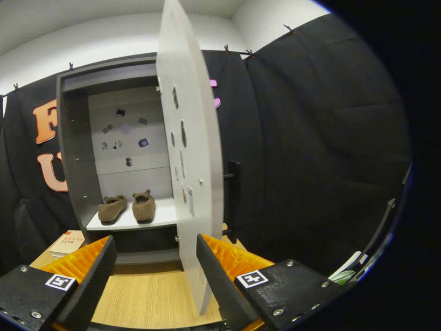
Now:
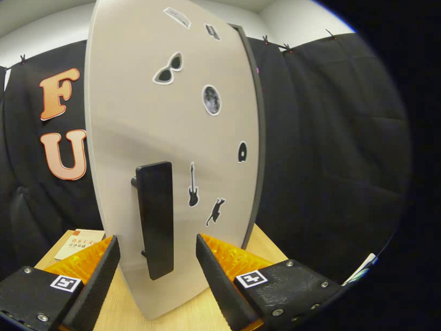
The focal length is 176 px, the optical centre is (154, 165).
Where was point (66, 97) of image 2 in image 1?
[55, 124]
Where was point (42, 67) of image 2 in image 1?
[34, 96]
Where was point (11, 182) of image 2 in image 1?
[15, 194]
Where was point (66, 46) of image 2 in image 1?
[51, 79]
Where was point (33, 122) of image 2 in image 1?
[30, 145]
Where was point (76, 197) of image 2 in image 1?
[68, 205]
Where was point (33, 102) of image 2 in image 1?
[28, 128]
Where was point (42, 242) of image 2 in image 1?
[41, 244]
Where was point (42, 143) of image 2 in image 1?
[38, 162]
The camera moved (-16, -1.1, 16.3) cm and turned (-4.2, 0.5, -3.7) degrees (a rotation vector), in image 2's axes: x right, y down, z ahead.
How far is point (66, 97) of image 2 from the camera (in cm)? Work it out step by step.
Same point in image 1: (55, 124)
Lens distortion: too large to triangulate
Depth ≈ 73.7 cm
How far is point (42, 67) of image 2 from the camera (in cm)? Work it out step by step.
Same point in image 1: (34, 96)
Lens distortion: too large to triangulate
Depth ≈ 67.6 cm
